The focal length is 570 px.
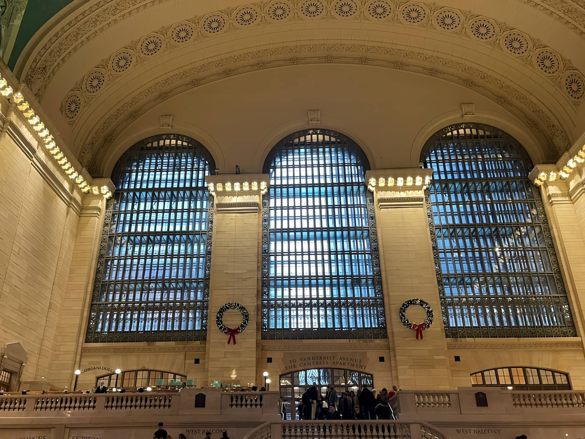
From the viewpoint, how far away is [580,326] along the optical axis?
22096 millimetres

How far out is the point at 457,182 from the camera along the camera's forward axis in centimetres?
2564

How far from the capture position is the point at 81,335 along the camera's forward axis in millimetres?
22475

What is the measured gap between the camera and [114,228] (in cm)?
2513

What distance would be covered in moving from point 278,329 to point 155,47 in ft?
44.9

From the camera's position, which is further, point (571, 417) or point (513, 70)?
point (513, 70)

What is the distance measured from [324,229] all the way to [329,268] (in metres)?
1.86

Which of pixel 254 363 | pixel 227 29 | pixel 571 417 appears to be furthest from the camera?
pixel 227 29

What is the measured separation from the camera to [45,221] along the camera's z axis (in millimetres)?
21645

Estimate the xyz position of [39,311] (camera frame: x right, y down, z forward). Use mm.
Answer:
(-9505, 3475, 20986)

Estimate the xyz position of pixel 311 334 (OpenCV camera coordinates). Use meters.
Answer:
(0.75, 4.56, 22.54)

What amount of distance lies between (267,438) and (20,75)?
50.5 ft

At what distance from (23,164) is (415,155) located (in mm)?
16280

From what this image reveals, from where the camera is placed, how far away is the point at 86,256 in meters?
24.0

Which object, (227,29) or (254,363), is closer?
(254,363)

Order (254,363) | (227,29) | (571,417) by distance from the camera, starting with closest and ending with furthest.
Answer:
(571,417) < (254,363) < (227,29)

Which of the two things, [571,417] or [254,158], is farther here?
[254,158]

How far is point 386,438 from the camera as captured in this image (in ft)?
43.1

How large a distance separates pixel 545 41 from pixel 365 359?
15117 mm

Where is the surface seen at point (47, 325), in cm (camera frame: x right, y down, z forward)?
(-946, 411, 2160)

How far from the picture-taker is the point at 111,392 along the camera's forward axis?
15.1 metres

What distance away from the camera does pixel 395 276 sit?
23.2 meters

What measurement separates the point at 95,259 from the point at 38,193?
13.8ft
